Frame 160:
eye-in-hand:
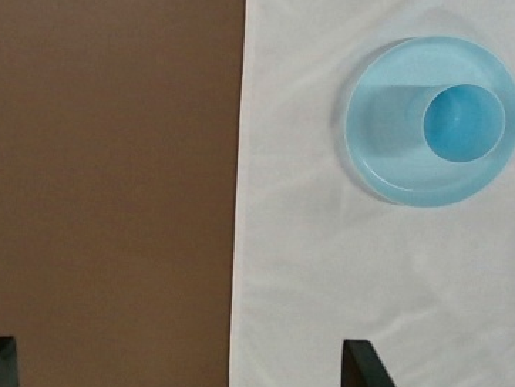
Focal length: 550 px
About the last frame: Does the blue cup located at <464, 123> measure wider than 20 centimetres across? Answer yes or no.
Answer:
No
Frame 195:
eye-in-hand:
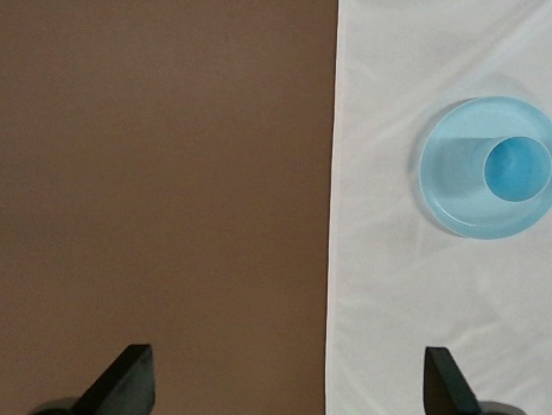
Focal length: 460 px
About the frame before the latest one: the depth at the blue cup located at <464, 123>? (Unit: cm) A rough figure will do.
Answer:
57 centimetres
